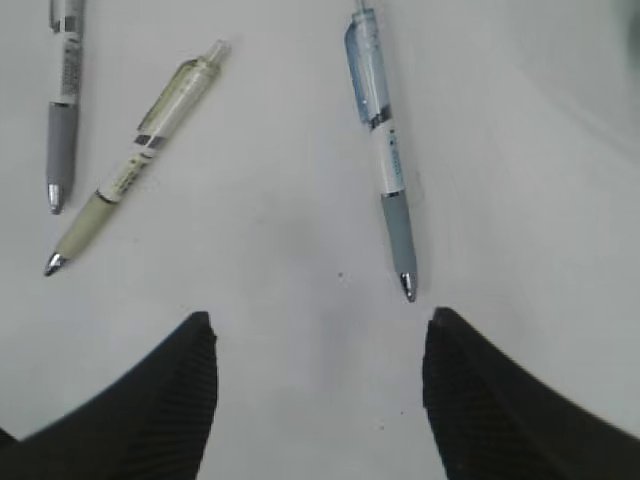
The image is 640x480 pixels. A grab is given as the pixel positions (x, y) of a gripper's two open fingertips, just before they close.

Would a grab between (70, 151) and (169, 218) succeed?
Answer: No

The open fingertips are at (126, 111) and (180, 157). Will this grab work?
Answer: Yes

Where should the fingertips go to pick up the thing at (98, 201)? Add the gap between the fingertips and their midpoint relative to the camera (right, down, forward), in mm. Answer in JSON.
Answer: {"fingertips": [[101, 148], [157, 193]], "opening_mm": 36, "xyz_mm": [-98, -25, 250]}

